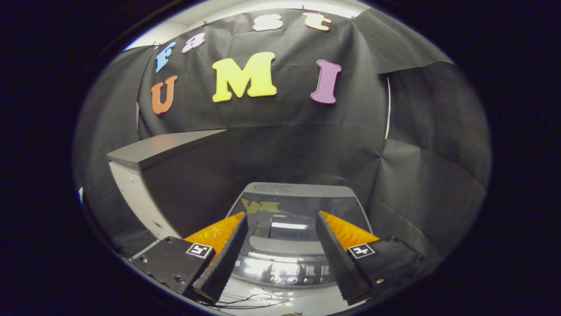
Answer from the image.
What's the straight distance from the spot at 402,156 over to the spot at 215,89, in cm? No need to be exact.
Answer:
103
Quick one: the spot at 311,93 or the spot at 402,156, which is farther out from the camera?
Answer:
spot at 311,93
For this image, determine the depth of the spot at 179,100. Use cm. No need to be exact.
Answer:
63
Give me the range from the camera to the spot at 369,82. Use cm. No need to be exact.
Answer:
54
